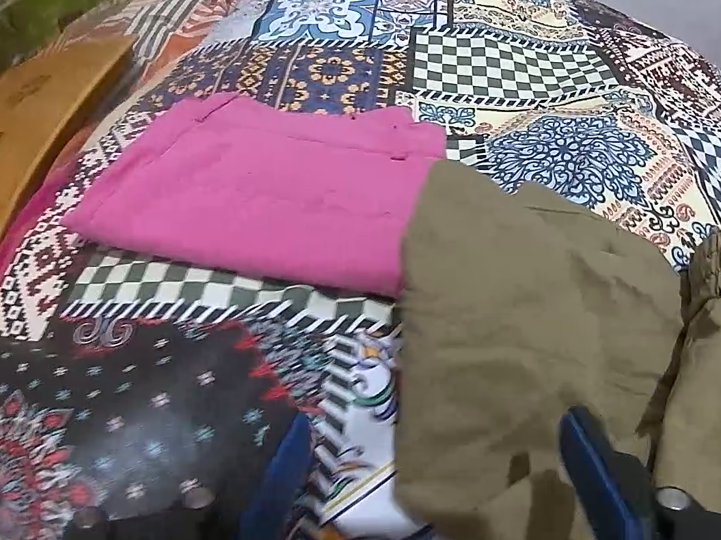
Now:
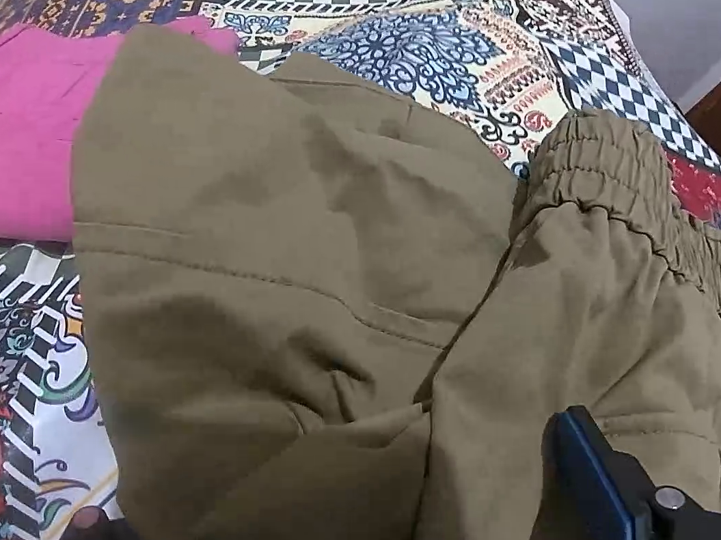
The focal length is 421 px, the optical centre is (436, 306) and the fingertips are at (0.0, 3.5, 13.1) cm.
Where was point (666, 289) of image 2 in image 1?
out of view
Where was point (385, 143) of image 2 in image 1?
[607, 258]
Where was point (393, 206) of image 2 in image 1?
[616, 305]
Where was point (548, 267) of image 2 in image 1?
[717, 337]
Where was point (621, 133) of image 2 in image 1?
out of view
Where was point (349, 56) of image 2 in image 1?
[544, 157]
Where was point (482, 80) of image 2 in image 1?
[644, 179]
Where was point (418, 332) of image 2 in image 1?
[634, 386]
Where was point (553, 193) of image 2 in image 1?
[714, 289]
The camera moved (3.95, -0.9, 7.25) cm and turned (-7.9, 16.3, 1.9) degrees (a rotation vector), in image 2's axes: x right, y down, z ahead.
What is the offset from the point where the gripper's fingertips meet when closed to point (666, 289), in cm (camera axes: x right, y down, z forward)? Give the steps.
In image 1: out of view, so can't triangulate
Depth by eye ≈ 15.3 cm
Right of the camera ≈ 9.4 cm
Down from the camera ≈ -0.7 cm
From the fingertips = (right, down, depth) - fingertips = (9.4, -0.7, 15.3) - (0.0, 3.5, 13.1) = (9.4, -4.2, 2.2) cm
Between the fingers? no
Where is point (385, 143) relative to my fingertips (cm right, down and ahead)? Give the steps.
In image 1: (607, 258)
Lens distortion: too large to triangulate
Depth by eye ≈ 14.1 cm
Right of the camera ≈ -1.8 cm
Down from the camera ≈ -5.8 cm
From the fingertips = (right, down, depth) - fingertips = (-1.8, -5.8, 14.1) - (0.0, 3.5, 13.1) = (-1.8, -9.3, 1.0) cm
Between the fingers? no
